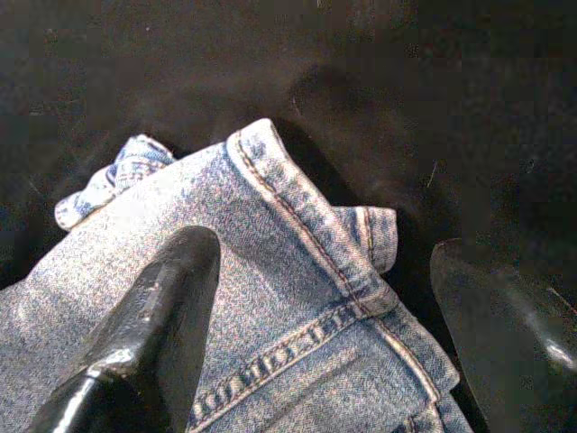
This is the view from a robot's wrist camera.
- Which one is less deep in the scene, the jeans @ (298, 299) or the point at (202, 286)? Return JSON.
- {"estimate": "point at (202, 286)"}
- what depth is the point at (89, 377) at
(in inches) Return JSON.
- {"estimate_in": 2.0}
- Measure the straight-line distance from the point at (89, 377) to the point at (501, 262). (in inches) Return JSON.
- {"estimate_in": 3.1}
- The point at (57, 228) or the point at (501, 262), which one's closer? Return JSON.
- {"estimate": "point at (501, 262)"}
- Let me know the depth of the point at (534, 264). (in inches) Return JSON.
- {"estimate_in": 4.7}
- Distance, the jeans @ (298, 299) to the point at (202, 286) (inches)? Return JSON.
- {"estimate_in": 1.9}
